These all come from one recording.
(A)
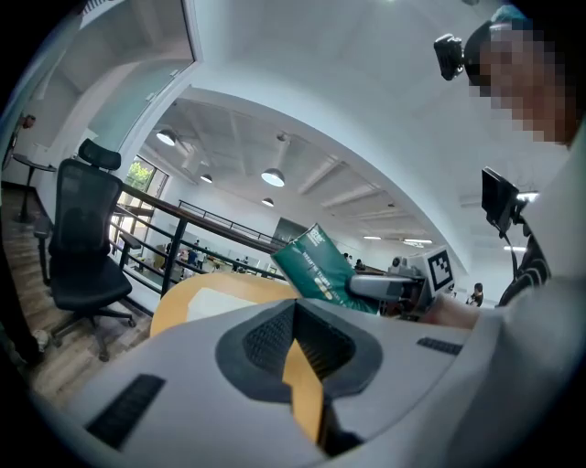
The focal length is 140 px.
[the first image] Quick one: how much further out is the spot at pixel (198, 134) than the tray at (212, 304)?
My estimate is 269 cm.
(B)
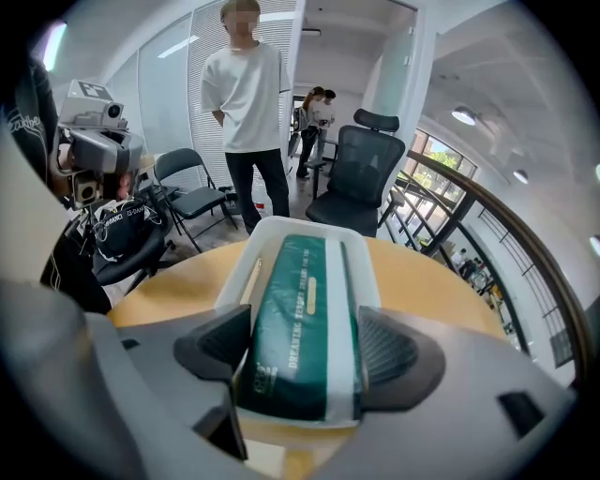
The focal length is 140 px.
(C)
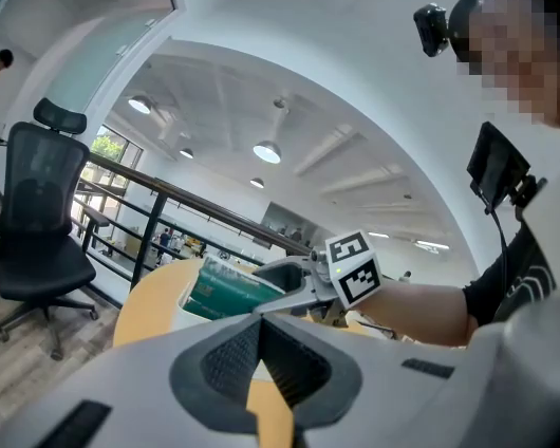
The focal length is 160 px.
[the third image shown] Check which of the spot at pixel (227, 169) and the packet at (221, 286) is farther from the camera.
The spot at pixel (227, 169), by depth.
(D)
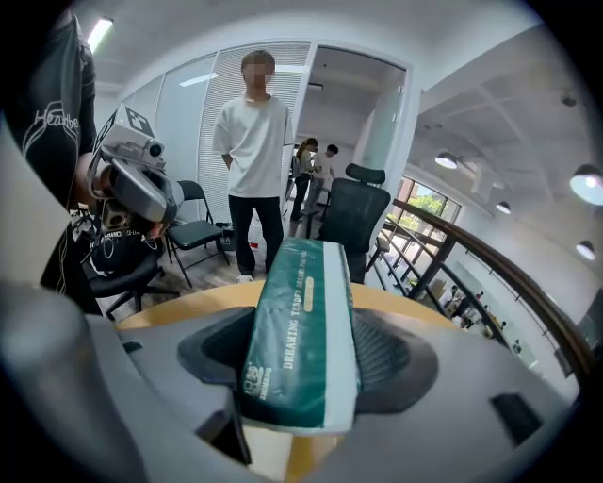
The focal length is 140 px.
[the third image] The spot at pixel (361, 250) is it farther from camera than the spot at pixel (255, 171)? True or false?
False
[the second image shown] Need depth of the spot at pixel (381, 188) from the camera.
I'd estimate 91 cm.
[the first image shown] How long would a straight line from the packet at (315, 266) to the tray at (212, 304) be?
That's roughly 26 cm.
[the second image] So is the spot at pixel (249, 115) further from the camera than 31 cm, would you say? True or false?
True
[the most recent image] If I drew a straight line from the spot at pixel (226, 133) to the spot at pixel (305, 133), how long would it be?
My estimate is 285 cm.
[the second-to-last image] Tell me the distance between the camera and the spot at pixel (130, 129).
261 cm, roughly.
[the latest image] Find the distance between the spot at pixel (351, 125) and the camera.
About 255 cm.
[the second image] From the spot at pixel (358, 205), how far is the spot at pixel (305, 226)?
~94 cm
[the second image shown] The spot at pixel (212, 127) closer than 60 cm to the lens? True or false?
False
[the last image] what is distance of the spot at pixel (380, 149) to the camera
It's roughly 111 cm from the lens.
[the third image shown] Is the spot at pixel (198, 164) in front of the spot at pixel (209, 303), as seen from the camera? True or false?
False
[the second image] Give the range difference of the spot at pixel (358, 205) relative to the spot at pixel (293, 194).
That's about -104 cm.
